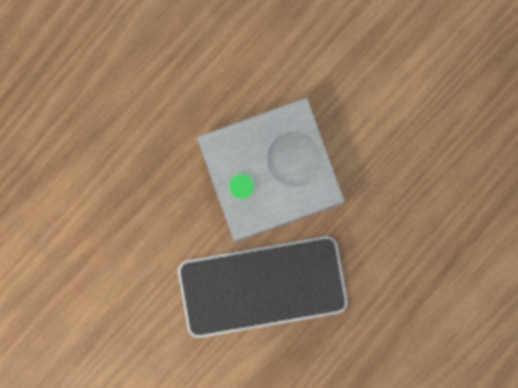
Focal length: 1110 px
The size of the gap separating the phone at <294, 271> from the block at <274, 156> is 0.9 cm.
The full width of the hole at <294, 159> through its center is 5.3 cm.
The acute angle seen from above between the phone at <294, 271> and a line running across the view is 10°.
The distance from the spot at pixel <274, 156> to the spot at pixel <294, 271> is 11.5 cm.
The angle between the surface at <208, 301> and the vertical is 90°.
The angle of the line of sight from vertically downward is 6°.
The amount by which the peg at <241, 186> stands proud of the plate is 0.7 cm.
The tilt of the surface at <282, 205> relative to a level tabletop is 0°.
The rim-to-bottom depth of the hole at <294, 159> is 0.8 cm.
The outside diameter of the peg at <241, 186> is 2.4 cm.
